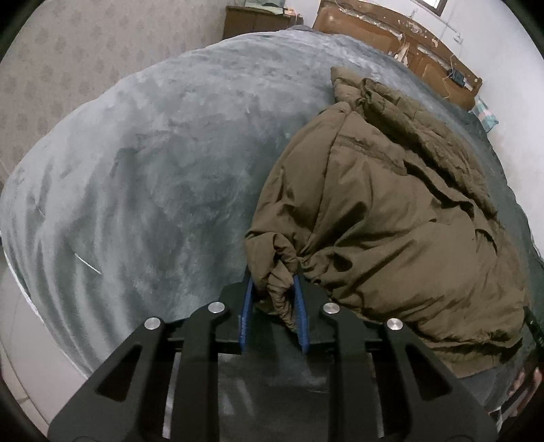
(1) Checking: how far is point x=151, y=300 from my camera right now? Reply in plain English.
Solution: It's 4.3 inches away.
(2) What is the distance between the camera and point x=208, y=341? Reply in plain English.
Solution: It's roughly 2.3 inches from the lens.
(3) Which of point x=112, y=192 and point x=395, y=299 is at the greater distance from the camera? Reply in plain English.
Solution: The farther one is point x=112, y=192.
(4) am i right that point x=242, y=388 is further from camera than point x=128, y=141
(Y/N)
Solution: N.
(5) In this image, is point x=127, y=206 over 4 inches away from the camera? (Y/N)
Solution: Y.
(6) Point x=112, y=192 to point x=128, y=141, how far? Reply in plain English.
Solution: My estimate is 2.5 inches.
